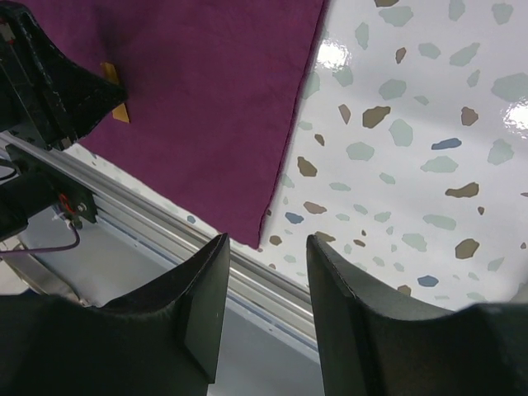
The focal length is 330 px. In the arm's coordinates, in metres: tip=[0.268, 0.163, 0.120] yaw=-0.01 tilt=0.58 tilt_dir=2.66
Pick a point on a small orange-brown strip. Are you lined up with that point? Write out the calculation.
Small orange-brown strip: at (120, 113)
Spot straight below the gripper: (349, 147)
Offset right in the picture ≈ -0.243 m
Offset up in the picture ≈ -0.018 m, ignoring height (the point only appears above the landing spot because of the viewpoint)
Picture right, in the arm's axes = (cos(yaw), sin(yaw)) = (cos(-0.01), sin(-0.01)) = (1.000, -0.010)
Picture up, in the arm's axes = (-sin(yaw), cos(yaw)) = (0.010, 1.000)
Move = offset right · picture right + offset up · picture up = -0.243 · (1.000, -0.010) + (-0.018) · (0.010, 1.000) = (-0.243, -0.016) m
New position = tip + move = (0.268, 0.163) + (-0.243, -0.016) = (0.025, 0.147) m
Length of the move = √((-0.243)² + (-0.016)²) = 0.244 m
Lined up (within 0.02 m)? 0.244 ≥ 0.02, so no
